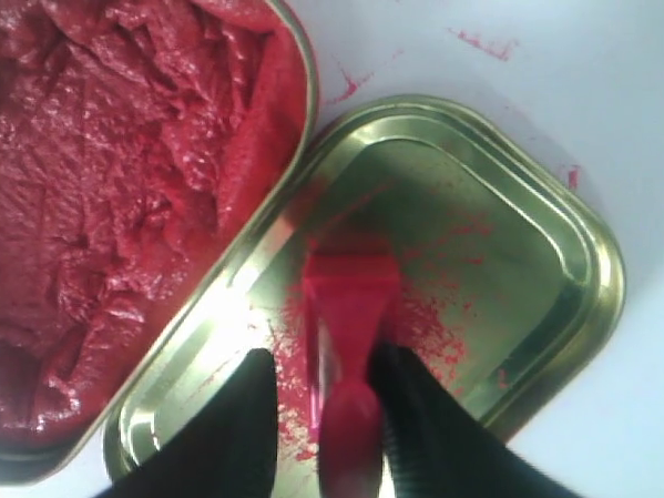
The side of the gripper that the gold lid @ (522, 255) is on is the right.
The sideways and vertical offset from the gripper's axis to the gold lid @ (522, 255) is 4.8 cm right and 2.1 cm up.
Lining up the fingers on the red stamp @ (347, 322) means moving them 0.4 cm right and 1.9 cm up.
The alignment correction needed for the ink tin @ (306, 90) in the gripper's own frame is 0.5 cm left and 6.1 cm up.
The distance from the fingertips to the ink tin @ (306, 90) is 6.4 cm.
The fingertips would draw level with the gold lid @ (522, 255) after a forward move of 2.5 cm.
